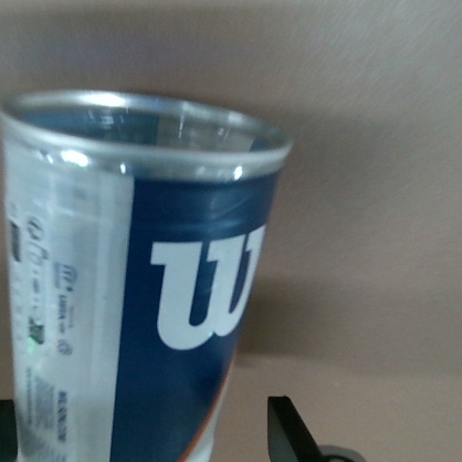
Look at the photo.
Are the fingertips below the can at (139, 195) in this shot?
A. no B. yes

B. yes

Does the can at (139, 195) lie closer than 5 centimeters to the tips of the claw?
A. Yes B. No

B. No

